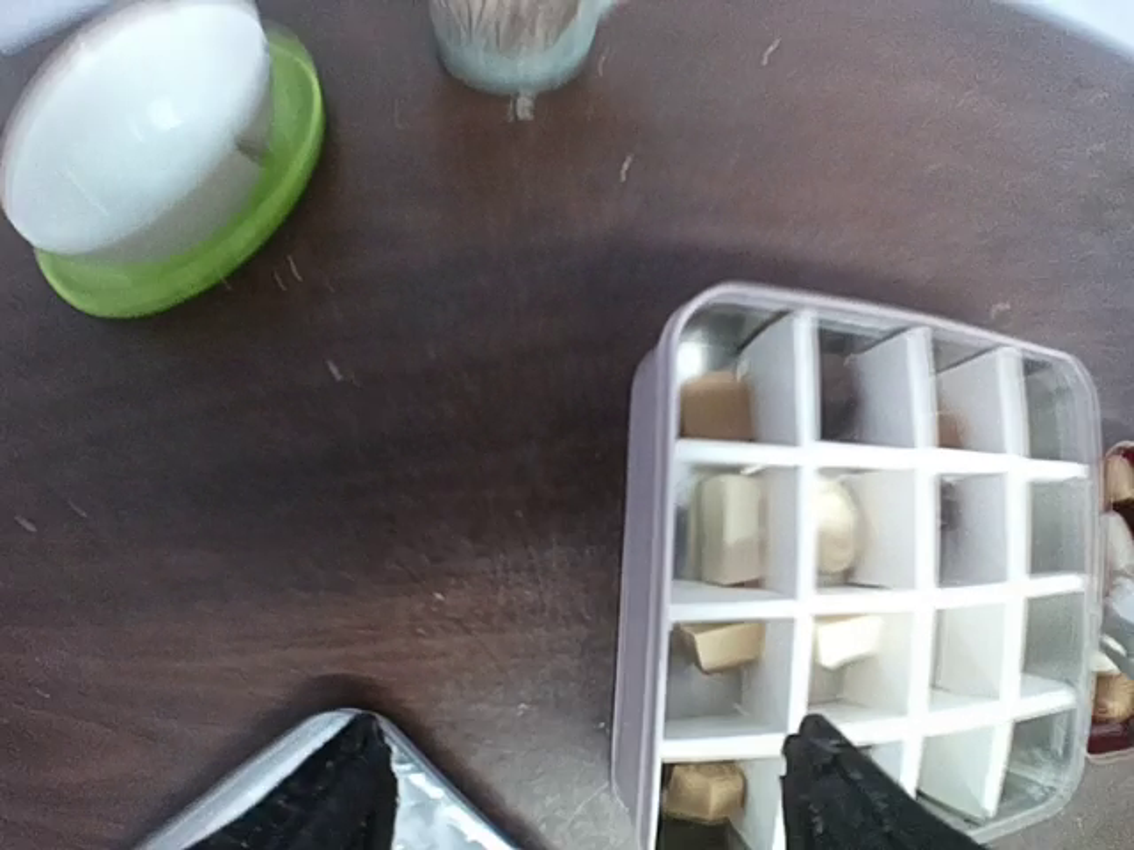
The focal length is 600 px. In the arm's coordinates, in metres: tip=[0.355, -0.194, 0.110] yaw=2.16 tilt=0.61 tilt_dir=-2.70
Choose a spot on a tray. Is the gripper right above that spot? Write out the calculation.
Tray: pixel (970, 707)
Where the gripper would land: (555, 650)
Error right in the image ≈ 0.140 m
Error up in the image ≈ -0.025 m
Image right, in the arm's axes = (cos(yaw), sin(yaw)) = (cos(2.16), sin(2.16)) = (-0.556, 0.831)
Image up, in the arm's axes = (-sin(yaw), cos(yaw)) = (-0.831, -0.556)
Move = error right * image right + error up * image up = 0.140 * (-0.556, 0.831) + (-0.025) * (-0.831, -0.556) = (-0.057, 0.130) m
Target = tip + move = (0.355, -0.194) + (-0.057, 0.130) = (0.298, -0.064) m
Length of the move = sqrt((-0.057)^2 + 0.130^2) = 0.142 m
Lined up (within 0.02 m)? 0.142 >= 0.02, so no
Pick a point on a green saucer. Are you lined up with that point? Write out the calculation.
Green saucer: pixel (132, 291)
Where the gripper would land: (555, 650)
Error right in the image ≈ -0.173 m
Error up in the image ≈ 0.126 m
Image right, in the arm's axes = (cos(yaw), sin(yaw)) = (cos(2.16), sin(2.16)) = (-0.556, 0.831)
Image up, in the arm's axes = (-sin(yaw), cos(yaw)) = (-0.831, -0.556)
Move = error right * image right + error up * image up = -0.173 * (-0.556, 0.831) + 0.126 * (-0.831, -0.556) = (-0.009, -0.214) m
Target = tip + move = (0.355, -0.194) + (-0.009, -0.214) = (0.346, -0.408) m
Length of the move = sqrt((-0.009)^2 + (-0.214)^2) = 0.214 m
Lined up (within 0.02 m)? 0.214 >= 0.02, so no
